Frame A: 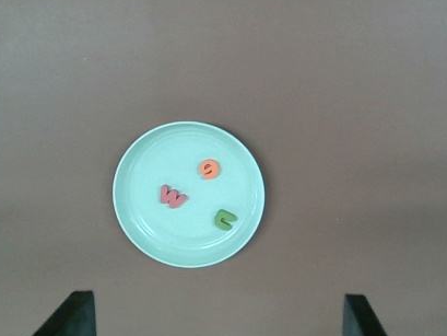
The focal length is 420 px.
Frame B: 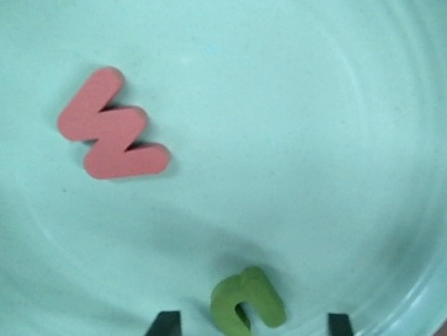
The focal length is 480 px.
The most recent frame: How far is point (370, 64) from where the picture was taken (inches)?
5.8
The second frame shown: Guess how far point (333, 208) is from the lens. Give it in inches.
6.5
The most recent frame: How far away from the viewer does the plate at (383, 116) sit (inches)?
6.0
